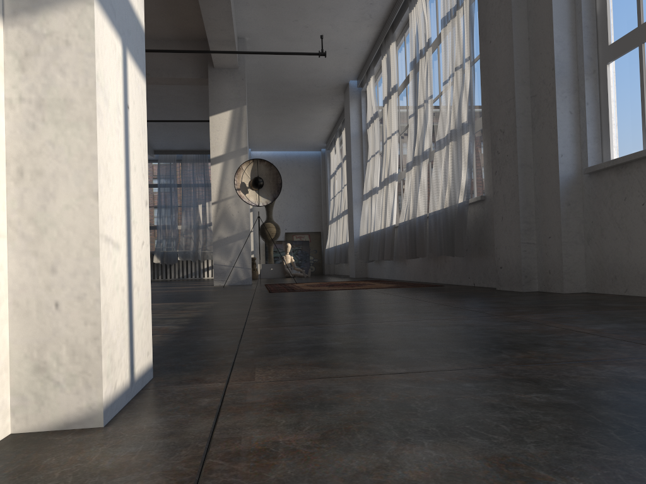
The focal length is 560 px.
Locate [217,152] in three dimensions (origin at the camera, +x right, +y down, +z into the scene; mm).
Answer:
(-2058, -1612, 8873)

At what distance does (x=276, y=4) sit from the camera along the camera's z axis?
7.88 metres

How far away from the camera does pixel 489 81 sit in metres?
4.77

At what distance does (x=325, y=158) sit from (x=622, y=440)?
56.2ft

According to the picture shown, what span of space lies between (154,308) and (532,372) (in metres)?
3.05

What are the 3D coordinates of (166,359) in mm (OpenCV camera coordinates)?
(-495, 289, 1532)

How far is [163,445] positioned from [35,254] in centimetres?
36

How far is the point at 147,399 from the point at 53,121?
0.52 m

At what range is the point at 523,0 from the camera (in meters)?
4.32

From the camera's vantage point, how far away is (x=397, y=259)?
341 inches

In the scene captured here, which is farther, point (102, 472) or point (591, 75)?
point (591, 75)

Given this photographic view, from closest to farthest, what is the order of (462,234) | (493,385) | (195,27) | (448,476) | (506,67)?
(448,476), (493,385), (506,67), (462,234), (195,27)

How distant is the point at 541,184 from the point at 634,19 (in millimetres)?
1217

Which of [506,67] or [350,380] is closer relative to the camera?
[350,380]

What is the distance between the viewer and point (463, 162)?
17.8ft

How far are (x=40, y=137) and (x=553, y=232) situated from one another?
3726 mm

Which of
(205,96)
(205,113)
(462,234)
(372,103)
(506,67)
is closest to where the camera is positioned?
(506,67)

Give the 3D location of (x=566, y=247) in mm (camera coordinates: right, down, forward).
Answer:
(1542, -44, 3927)

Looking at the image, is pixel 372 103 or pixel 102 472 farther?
pixel 372 103

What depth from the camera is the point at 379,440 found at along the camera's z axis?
2.50ft

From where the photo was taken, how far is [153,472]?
26.4 inches

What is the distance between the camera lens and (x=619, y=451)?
689mm

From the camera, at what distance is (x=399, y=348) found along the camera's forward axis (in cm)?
159
